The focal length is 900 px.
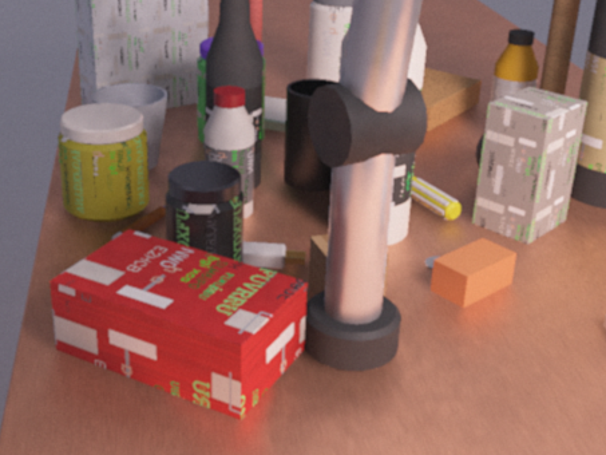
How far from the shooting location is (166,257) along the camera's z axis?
0.699m

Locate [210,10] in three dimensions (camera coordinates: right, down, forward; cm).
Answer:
(-17.4, -41.0, 168.4)

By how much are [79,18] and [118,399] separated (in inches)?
24.77

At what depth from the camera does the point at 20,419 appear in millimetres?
616

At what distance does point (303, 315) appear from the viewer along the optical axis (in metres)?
0.686

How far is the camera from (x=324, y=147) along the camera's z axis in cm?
62.5

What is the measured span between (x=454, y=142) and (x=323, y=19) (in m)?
0.242

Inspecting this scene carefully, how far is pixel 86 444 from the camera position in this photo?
1.958 feet

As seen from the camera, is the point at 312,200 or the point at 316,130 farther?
the point at 312,200

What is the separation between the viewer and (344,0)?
1.170m

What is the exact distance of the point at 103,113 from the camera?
883 millimetres

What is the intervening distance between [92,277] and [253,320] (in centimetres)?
13.2

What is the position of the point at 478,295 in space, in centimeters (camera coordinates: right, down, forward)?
(14.9, 5.7, 78.2)

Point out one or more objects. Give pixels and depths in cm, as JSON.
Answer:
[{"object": "screwdriver", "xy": [435, 200], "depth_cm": 92.5}, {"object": "box", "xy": [141, 10], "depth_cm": 110.9}, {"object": "jar", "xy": [103, 162], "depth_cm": 85.1}]

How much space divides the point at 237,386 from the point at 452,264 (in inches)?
9.77

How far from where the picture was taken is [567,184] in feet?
2.965
